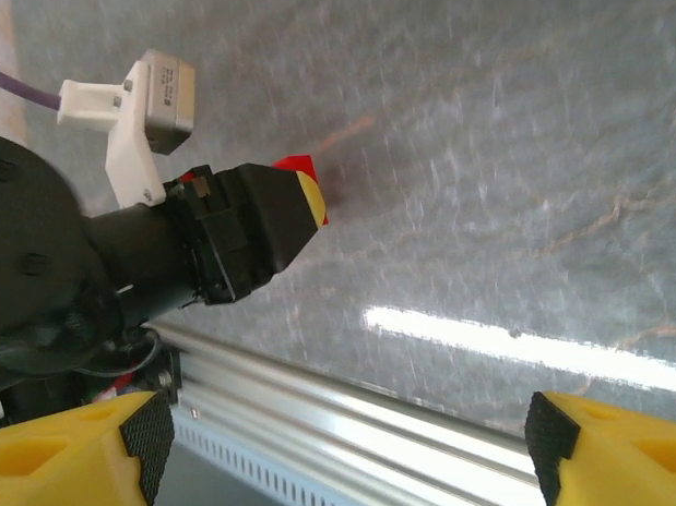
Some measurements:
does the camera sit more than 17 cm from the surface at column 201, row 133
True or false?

True

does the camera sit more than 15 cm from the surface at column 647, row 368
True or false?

True

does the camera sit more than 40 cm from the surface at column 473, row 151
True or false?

False

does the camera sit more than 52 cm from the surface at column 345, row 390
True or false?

False

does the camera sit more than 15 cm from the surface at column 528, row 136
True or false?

True

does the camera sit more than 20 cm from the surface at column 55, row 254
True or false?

False

